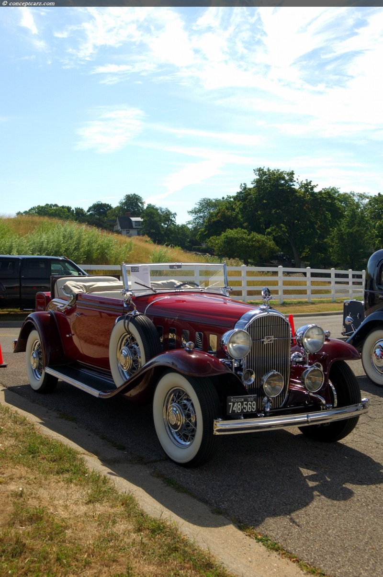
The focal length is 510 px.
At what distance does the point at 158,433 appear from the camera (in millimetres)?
4461

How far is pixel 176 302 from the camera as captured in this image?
5.36 metres

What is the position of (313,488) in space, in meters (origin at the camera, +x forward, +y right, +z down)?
(3.87, 0.93, 1.51)

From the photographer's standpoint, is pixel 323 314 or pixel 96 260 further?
pixel 96 260

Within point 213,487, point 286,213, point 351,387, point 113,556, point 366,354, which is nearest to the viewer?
point 113,556

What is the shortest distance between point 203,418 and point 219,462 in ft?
2.02

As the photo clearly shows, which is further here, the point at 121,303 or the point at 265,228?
the point at 265,228

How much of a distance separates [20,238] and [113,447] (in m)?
18.5

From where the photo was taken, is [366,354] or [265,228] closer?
[366,354]

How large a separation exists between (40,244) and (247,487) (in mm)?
18277

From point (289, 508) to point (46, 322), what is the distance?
432cm

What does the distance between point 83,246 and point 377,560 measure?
65.0 feet

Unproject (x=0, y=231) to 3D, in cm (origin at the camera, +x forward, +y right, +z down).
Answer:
(2119, -793, -238)

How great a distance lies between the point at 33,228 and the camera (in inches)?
1166

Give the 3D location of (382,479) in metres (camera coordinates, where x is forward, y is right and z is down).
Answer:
(4.07, 1.52, 1.52)

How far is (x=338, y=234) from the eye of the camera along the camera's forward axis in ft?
185

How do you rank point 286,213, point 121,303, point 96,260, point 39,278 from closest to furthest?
point 121,303 < point 39,278 < point 96,260 < point 286,213

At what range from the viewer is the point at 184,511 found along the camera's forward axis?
340 centimetres

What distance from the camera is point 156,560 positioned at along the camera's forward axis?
269 cm

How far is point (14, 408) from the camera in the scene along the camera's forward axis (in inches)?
223

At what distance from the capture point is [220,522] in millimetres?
3271

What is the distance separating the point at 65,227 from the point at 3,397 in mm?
17046

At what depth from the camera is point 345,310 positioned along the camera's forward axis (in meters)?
9.46
